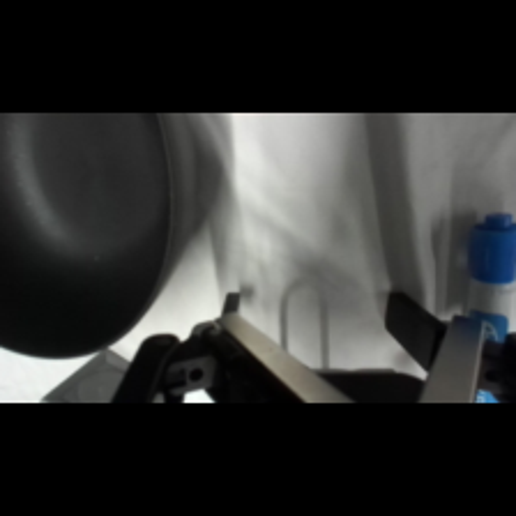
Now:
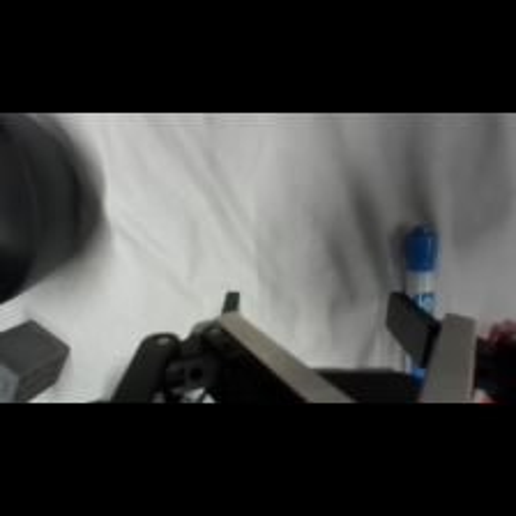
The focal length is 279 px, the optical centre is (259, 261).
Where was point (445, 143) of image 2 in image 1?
out of view
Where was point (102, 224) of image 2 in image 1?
[222, 206]
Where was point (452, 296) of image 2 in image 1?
out of view
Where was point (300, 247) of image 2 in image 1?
out of view
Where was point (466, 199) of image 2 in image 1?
out of view
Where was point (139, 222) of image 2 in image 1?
[290, 198]
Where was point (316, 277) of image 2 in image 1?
out of view
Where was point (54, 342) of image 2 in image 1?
hidden
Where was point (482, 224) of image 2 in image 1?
out of view
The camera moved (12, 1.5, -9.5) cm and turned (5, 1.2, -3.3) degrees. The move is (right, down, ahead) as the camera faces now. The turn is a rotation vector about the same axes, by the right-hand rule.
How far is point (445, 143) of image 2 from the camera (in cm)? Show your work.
In image 1: out of view, so can't triangulate
Depth by eye ≈ 18.0 cm
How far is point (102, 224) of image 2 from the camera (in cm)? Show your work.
In image 1: (222, 206)
Lens distortion: small
With the camera's turn undone = (222, 206) rotated by (-5, -1.2, 3.3) degrees = (219, 229)
Parallax in x = 219 - 102 = 117 px
Pixels from centre = 219 - 259 = -40 px
Depth = (focal length × move right - pixels from centre × move ahead) / parallax = (279 × 12 - (-40) × (-9.5)) / 117 = (3348 - 380) / 117 = 2968 / 117 = 25.4 cm
